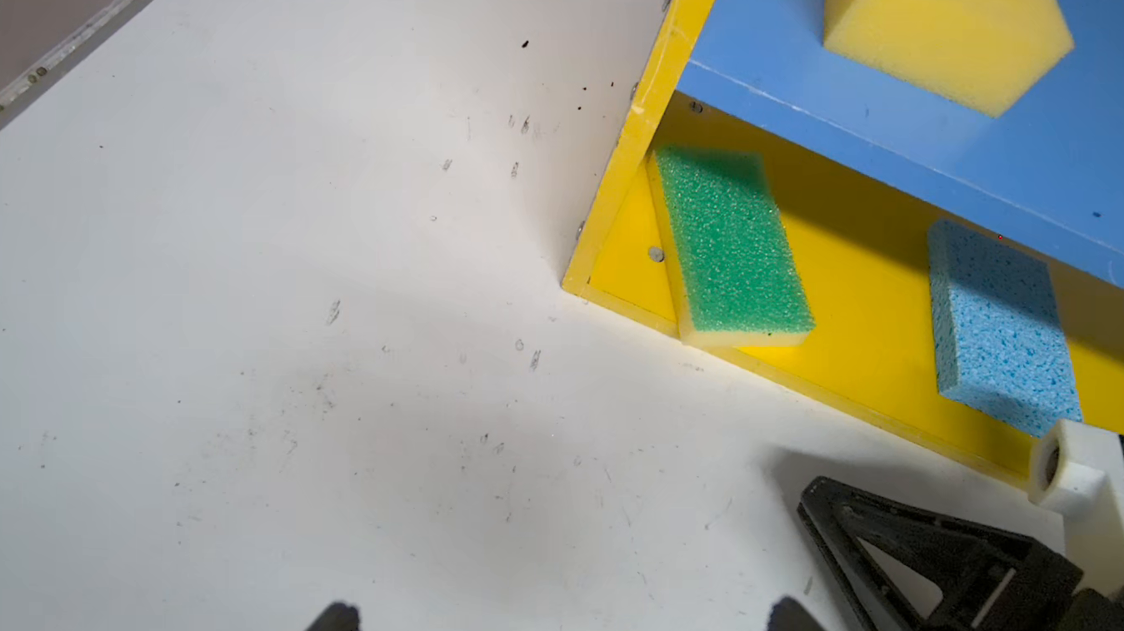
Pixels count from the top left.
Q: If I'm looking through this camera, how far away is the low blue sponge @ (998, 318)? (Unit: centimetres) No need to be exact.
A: Depth: 33 centimetres.
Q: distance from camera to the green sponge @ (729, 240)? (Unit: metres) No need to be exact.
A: Maybe 0.30 metres.
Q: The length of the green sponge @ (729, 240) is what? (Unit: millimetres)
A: 115 millimetres.
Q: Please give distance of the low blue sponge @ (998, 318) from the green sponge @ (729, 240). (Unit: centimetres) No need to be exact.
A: Somewhere around 17 centimetres.
